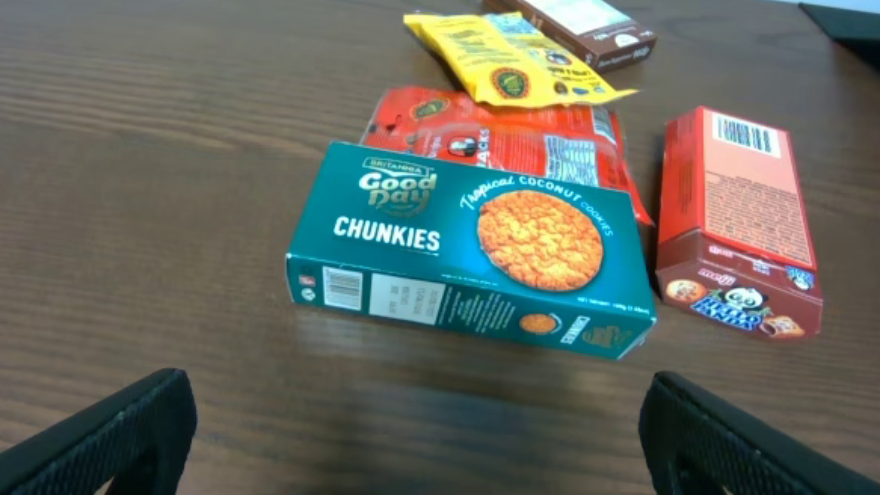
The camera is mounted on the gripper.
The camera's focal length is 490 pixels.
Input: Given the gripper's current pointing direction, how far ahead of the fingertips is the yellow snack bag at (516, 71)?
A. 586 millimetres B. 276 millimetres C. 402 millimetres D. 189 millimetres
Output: B
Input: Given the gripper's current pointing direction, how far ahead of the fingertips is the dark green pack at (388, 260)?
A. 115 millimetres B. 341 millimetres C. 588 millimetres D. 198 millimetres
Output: A
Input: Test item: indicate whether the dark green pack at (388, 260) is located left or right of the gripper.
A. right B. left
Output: B
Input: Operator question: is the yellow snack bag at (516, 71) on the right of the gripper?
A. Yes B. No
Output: A
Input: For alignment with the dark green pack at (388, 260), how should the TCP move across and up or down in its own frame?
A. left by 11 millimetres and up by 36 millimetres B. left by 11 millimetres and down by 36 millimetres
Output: B
